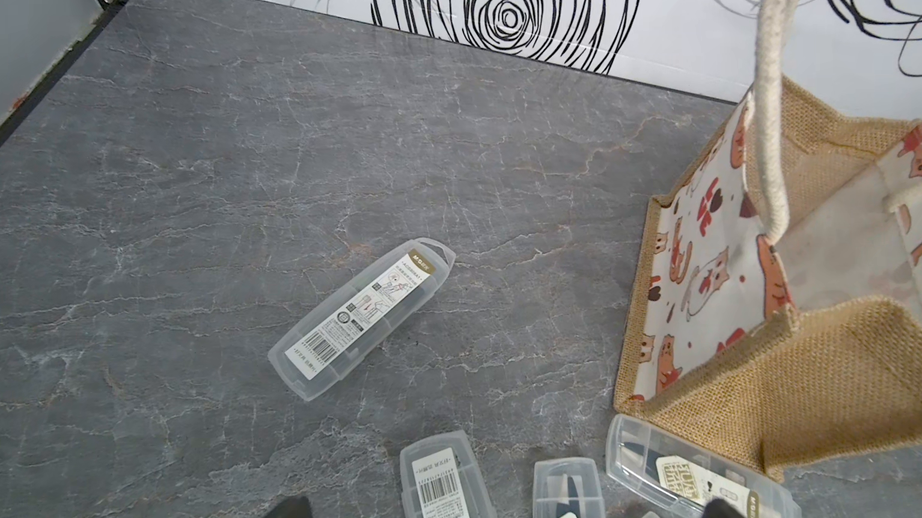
L/R offset to the canvas bag at (883,371) from the tips?
=> 20cm right.
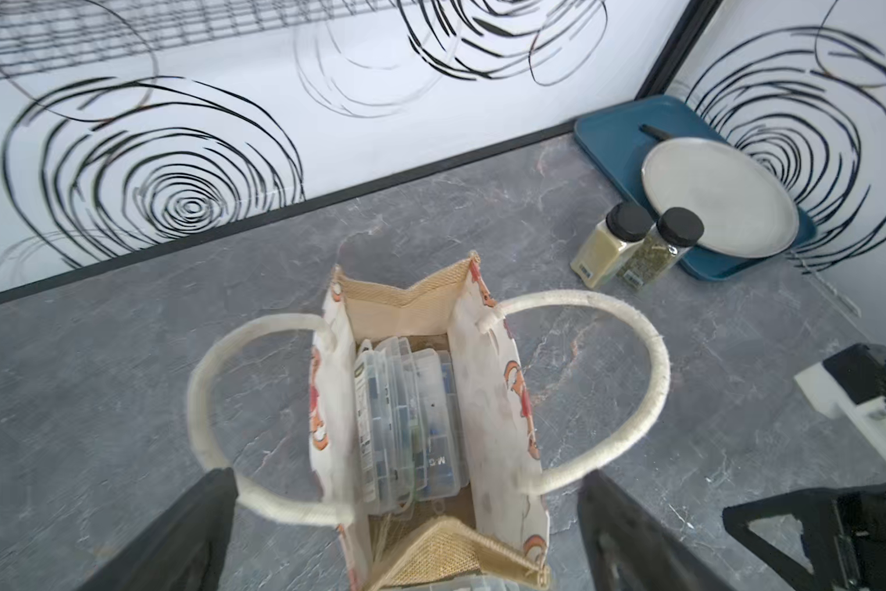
L/R offset to the canvas bag at (470,537) from the tips?
=> 4cm right.
